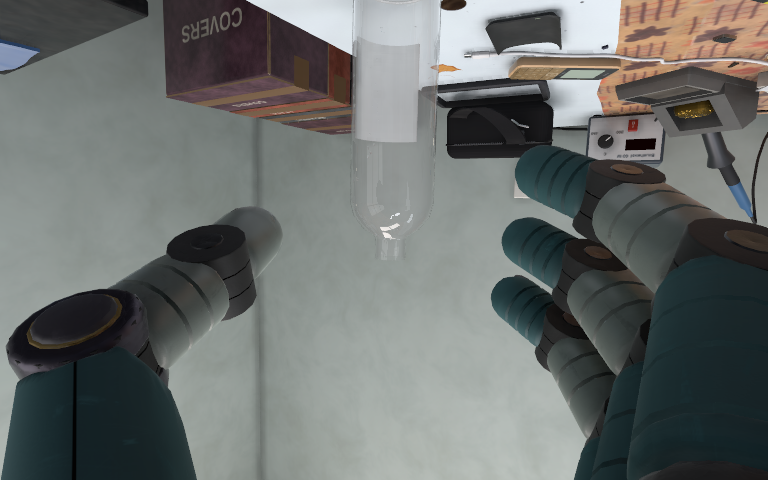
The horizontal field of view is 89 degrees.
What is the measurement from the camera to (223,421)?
1457 millimetres

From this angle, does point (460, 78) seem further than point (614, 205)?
Yes

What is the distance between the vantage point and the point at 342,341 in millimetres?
1340

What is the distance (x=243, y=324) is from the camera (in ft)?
4.915

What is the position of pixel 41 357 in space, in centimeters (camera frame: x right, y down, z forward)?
(-9.3, 3.2, 10.7)

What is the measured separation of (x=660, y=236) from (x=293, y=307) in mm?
1420

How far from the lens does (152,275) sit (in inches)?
5.56

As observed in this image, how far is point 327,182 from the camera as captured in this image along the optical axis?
1.316 metres

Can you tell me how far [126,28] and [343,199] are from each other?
756mm

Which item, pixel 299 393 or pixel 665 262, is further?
pixel 299 393

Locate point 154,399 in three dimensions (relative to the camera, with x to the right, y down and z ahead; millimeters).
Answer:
(-60, 42, 103)

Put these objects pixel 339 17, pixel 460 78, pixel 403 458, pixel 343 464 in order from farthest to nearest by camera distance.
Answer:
pixel 343 464 > pixel 403 458 > pixel 460 78 > pixel 339 17

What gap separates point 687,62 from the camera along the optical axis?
46.0 cm

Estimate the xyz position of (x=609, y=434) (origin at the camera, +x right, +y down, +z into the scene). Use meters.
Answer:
(0.059, 0.051, 0.103)

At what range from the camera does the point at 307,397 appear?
1.452m

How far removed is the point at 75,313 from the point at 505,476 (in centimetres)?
121.5

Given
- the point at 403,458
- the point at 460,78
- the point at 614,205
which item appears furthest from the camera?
the point at 403,458

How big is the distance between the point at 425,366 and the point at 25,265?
1054 millimetres

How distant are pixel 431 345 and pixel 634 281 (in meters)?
1.054

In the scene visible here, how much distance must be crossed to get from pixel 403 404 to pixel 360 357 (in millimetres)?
200

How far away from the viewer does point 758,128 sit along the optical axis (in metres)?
0.748

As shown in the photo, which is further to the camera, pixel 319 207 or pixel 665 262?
pixel 319 207

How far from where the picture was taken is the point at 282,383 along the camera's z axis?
1.518m
